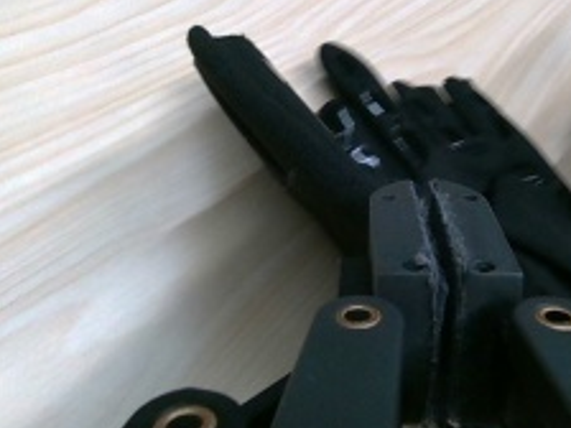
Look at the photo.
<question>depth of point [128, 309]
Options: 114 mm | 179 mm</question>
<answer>179 mm</answer>
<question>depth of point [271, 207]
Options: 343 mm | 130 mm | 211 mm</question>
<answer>211 mm</answer>
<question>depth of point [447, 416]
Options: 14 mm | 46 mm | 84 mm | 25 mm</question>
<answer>84 mm</answer>
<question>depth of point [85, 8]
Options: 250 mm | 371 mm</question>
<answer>250 mm</answer>
